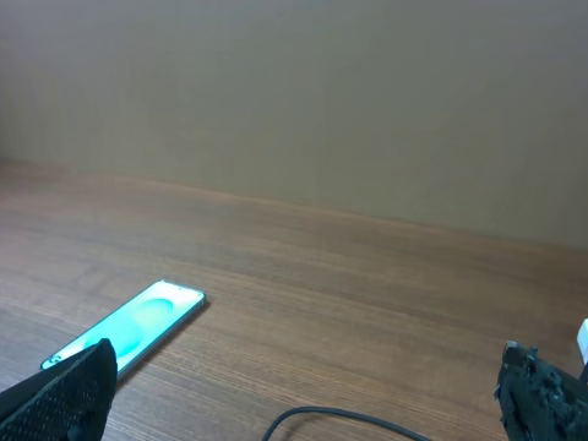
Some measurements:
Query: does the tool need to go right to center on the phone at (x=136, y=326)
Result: nope
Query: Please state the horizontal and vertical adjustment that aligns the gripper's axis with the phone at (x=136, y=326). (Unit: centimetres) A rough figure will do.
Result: You'd move 16 cm left and 17 cm down.
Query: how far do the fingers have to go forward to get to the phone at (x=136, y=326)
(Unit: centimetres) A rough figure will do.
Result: That'd be 22 cm.
